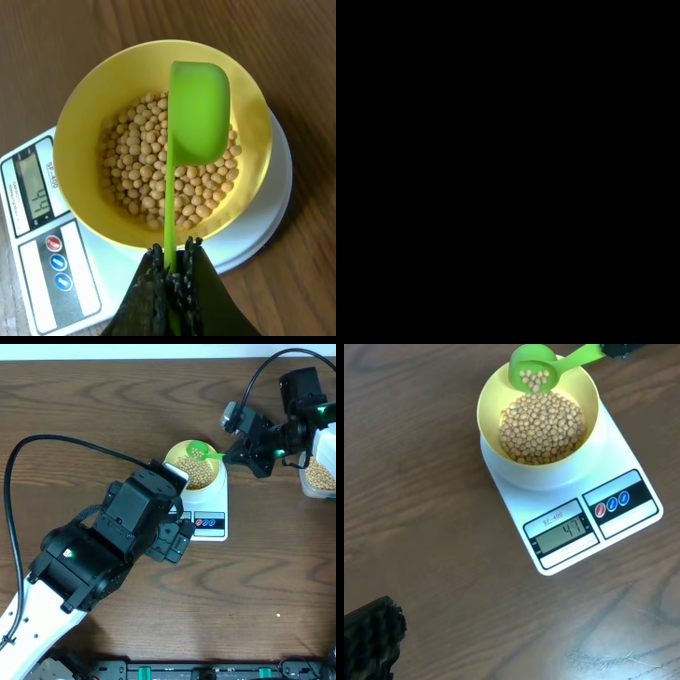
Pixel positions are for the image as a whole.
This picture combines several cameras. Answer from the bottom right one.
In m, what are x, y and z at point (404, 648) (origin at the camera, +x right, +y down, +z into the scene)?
(-0.118, 0.152, 0.351)

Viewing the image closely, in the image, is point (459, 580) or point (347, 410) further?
point (347, 410)

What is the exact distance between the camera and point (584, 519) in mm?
321

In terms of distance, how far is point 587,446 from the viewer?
0.306 metres

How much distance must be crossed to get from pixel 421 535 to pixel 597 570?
21.0 cm

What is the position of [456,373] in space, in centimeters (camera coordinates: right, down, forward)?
(-7.2, -18.5, 41.3)

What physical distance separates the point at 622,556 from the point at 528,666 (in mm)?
155

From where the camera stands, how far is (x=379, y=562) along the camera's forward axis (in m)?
0.378

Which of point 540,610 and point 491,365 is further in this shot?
point 491,365

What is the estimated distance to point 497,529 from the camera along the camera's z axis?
0.357 m

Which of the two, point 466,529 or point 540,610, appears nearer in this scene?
point 540,610

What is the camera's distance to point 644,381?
35.9cm

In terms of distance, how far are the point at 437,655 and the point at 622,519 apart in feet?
0.820

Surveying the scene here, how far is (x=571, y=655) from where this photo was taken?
0.313 meters

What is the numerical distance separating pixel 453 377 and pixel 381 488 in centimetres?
17.1

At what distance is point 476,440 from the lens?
15.22 inches

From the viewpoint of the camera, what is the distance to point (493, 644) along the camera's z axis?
1.089 ft
